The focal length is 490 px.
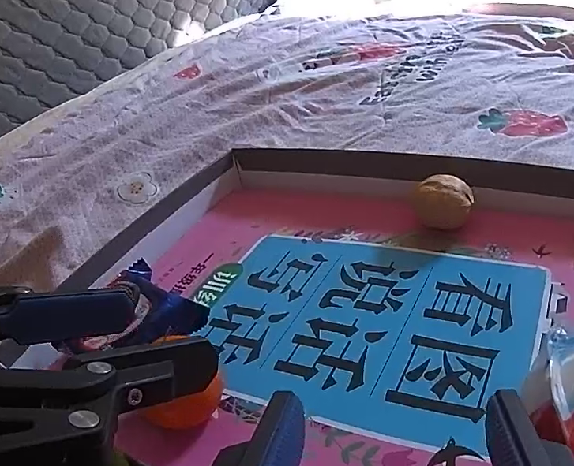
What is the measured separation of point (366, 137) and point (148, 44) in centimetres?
74.2

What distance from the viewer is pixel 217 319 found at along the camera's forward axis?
24.3 cm

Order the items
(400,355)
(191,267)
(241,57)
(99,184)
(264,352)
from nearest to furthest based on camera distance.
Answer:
(400,355) < (264,352) < (191,267) < (99,184) < (241,57)

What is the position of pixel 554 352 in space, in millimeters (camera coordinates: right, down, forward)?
(72, 33, 115)

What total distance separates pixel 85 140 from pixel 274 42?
32.0cm

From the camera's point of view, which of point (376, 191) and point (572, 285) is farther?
point (376, 191)

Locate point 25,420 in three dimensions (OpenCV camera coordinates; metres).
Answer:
(-0.057, 0.037, 0.086)

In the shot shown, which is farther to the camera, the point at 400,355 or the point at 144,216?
the point at 144,216

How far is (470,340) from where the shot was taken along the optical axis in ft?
0.62

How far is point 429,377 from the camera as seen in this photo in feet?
0.59

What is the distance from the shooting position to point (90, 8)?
82.3cm

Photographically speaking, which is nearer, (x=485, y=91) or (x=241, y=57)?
(x=485, y=91)

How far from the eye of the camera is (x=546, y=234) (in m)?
0.24

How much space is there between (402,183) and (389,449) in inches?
7.14

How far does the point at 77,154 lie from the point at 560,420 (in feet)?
1.71

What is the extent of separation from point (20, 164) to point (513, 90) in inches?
22.14

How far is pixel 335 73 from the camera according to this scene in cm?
52.4

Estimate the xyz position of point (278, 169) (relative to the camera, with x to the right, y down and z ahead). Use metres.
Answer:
(-0.007, -0.045, 0.346)

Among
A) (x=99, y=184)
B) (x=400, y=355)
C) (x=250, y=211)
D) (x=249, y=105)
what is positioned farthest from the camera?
(x=249, y=105)

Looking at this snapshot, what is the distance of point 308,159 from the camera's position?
13.06 inches

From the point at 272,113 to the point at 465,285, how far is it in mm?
294

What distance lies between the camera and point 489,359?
0.18 metres

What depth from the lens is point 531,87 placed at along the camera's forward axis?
0.42m
